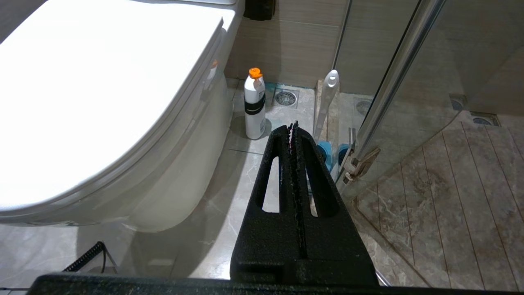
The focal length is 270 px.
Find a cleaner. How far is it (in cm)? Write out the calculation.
Position in the image: (254, 85)
Endpoints: (244, 103), (265, 103)
Span in the image = 265 − 244 = 21 px
Physical span ≈ 6.0 cm
Depth = focal length × physical span / span in the image = 270 × 6.0 / 21 = 77.1 cm
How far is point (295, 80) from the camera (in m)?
1.04
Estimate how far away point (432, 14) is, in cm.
26.8
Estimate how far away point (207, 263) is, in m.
0.66
